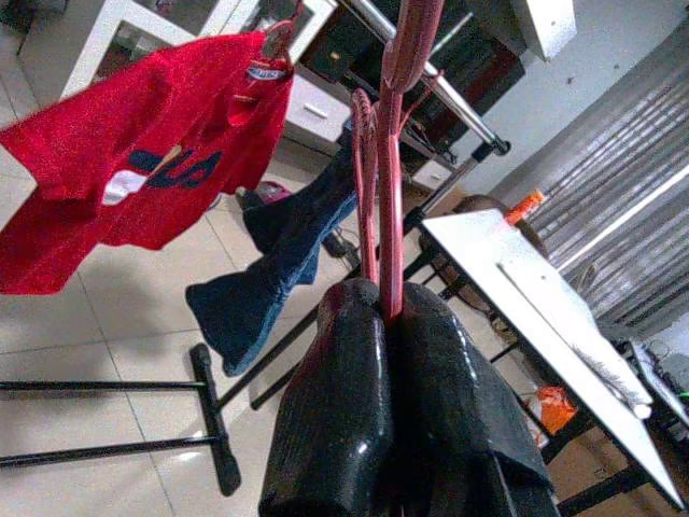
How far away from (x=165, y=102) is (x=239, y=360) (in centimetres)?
34.3

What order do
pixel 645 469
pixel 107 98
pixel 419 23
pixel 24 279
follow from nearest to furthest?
pixel 419 23
pixel 107 98
pixel 24 279
pixel 645 469

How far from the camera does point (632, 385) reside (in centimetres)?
101.9

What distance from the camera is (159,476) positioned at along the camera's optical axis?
0.843 metres

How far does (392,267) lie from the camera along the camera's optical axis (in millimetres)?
83

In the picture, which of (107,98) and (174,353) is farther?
(174,353)

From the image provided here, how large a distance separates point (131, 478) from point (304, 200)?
618 mm

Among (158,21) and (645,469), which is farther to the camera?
(158,21)

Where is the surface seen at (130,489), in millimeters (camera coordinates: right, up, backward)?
(-400, -427, -794)

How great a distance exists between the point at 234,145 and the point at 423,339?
63.5 cm

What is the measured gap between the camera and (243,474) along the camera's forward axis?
97.4 centimetres

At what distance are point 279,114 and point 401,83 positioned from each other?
59.0 cm

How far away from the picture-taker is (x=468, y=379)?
0.204 feet

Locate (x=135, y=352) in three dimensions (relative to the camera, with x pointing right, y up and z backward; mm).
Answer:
(-487, -219, -990)

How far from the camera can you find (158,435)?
2.942 ft

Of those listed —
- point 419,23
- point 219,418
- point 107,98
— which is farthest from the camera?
point 219,418

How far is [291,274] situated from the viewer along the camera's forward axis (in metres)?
0.591

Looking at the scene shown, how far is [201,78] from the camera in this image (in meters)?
0.431

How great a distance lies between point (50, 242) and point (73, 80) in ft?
3.153

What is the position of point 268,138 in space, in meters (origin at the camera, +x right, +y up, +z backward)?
(-0.123, 0.182, -0.670)

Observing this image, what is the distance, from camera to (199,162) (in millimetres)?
625

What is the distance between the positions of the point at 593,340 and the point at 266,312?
868mm

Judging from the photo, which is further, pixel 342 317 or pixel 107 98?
pixel 107 98
